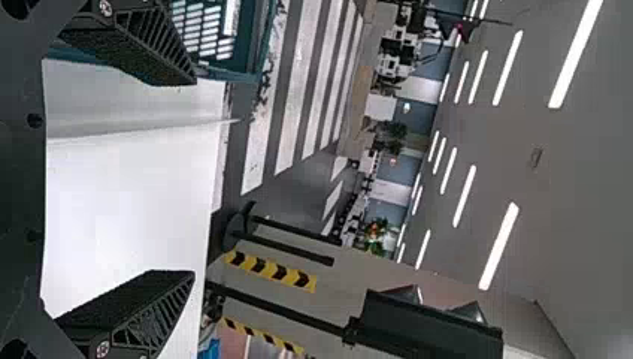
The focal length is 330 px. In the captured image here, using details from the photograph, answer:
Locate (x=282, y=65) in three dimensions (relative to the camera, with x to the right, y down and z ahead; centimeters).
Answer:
(-30.1, -100.6, 288.1)

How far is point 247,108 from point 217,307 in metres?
1.650

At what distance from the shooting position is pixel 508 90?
540.0cm

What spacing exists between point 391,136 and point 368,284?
13.263m

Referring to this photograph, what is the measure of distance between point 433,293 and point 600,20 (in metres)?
3.090

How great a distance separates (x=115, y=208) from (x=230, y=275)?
2.496m

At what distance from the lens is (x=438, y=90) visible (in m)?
14.536

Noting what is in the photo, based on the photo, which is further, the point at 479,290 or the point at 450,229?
the point at 450,229

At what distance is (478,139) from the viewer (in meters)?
6.485

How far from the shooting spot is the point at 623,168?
7.560 feet

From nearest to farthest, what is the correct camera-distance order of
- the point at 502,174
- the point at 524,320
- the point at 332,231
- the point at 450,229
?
1. the point at 524,320
2. the point at 502,174
3. the point at 450,229
4. the point at 332,231

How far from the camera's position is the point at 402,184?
15.667 metres

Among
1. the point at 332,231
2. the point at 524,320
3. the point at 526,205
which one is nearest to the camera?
the point at 524,320

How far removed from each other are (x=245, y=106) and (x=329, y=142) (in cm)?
344.7

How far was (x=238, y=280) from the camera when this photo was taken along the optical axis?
2.771 metres

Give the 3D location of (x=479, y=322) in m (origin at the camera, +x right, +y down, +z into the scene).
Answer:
(0.850, 0.752, 1.673)

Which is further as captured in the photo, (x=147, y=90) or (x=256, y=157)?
(x=256, y=157)

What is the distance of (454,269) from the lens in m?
5.632

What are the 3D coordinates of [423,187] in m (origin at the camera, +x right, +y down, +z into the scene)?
(4.024, 0.367, 12.228)

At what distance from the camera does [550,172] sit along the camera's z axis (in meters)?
3.290

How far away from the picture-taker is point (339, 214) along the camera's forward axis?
33.788 ft

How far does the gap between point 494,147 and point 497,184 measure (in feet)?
2.994

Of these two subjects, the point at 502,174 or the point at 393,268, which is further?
the point at 502,174
